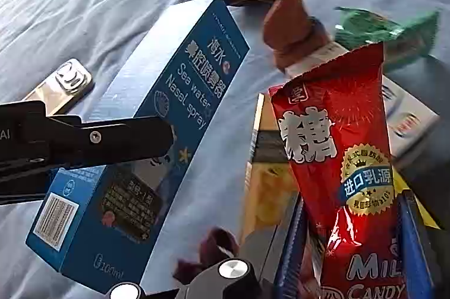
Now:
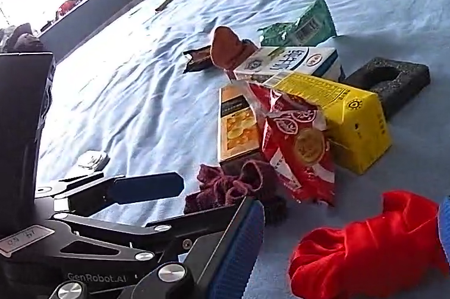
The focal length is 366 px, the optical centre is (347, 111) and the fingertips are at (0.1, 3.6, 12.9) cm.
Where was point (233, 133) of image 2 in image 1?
[266, 210]
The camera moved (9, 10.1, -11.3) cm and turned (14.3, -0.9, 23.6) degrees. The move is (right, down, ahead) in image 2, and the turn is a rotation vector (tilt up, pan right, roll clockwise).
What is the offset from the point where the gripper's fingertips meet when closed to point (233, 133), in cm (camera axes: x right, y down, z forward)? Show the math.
Same point in image 1: (266, 210)
Lens distortion: small
Without the rotation = (266, 210) rotated by (-14.3, 0.9, -23.6) degrees = (334, 342)
Disparity in y = 342 - 133 = 209 px
Pixels from centre = 342 - 111 = 231 px
Depth = (focal length * move down - pixels from centre * move ahead) / disparity = (366 * 10.1 - 231 * (-11.3)) / 209 = (3696.6 - (-2610.3)) / 209 = 6306.9 / 209 = 30.2 cm
Right of the camera: about -9.8 cm
Down from the camera: about 1.9 cm
Offset = (right, down, depth) - fingertips = (-9.8, 1.9, 30.2) - (0.1, 3.6, 12.9) = (-9.9, -1.7, 17.3) cm
Between the fingers? no
